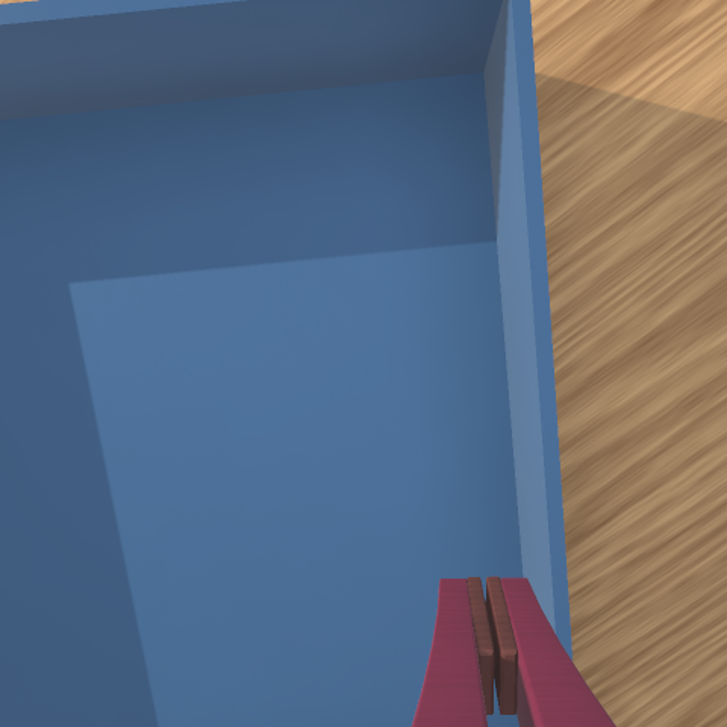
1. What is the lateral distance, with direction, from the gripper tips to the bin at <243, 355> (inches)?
2.8 in to the left, roughly.
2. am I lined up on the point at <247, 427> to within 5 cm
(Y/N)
N.
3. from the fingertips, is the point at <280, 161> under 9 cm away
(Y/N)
N.
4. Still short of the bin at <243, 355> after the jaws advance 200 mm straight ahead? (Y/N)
N.
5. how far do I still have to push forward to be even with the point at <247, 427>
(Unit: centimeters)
It's 9.3 cm.
